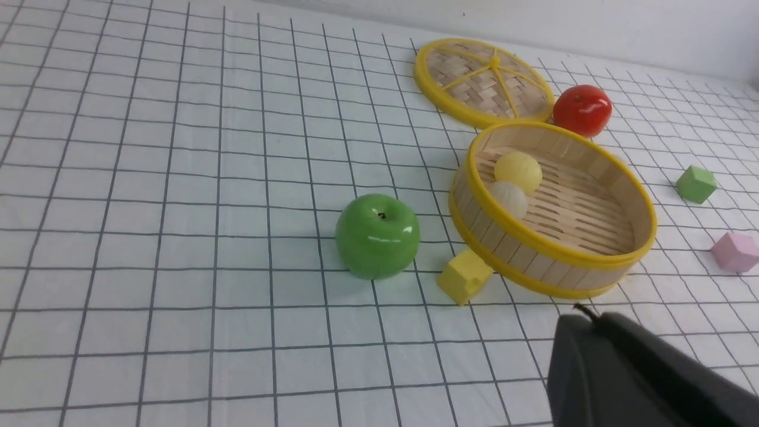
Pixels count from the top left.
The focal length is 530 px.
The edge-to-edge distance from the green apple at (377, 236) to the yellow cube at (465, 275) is 1.5 inches.
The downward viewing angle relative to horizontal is 44°.
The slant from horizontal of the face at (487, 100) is 16°.
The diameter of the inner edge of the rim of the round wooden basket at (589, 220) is 8.2 inches.
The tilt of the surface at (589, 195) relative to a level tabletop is 2°.
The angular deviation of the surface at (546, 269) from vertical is 0°.
